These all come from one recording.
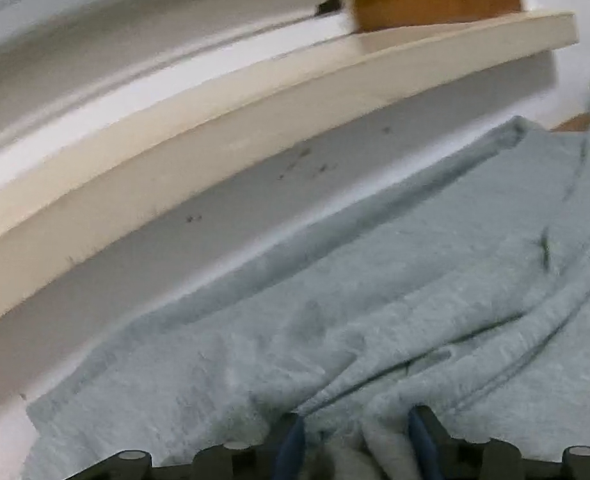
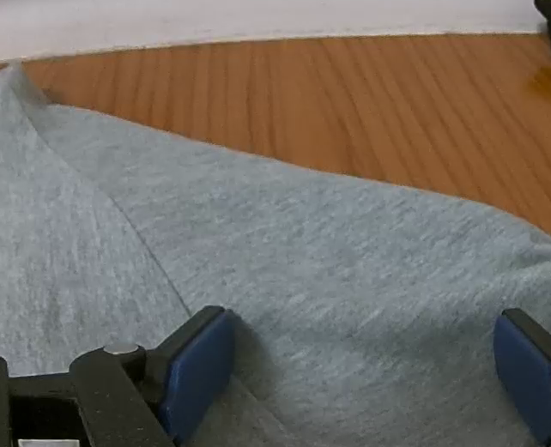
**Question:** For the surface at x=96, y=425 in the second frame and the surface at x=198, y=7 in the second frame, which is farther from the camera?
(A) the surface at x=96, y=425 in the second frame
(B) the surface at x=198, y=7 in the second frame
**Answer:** (B) the surface at x=198, y=7 in the second frame

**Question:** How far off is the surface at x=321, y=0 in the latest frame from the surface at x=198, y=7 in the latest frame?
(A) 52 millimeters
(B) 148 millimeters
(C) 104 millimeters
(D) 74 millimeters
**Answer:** (D) 74 millimeters

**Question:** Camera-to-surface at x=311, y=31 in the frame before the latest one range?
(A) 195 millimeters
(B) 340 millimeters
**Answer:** (B) 340 millimeters

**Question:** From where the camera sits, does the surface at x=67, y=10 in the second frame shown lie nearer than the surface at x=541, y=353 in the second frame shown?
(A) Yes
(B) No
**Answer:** (B) No

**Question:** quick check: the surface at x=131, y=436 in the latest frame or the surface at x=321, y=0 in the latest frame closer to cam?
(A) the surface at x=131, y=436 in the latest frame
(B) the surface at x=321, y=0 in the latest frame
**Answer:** (A) the surface at x=131, y=436 in the latest frame

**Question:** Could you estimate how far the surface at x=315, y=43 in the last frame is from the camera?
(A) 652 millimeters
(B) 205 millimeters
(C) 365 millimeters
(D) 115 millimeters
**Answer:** (C) 365 millimeters

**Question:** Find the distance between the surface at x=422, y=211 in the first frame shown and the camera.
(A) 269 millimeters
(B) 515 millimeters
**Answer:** (A) 269 millimeters

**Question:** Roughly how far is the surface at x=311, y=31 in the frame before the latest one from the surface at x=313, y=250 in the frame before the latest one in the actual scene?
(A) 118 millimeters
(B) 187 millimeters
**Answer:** (B) 187 millimeters

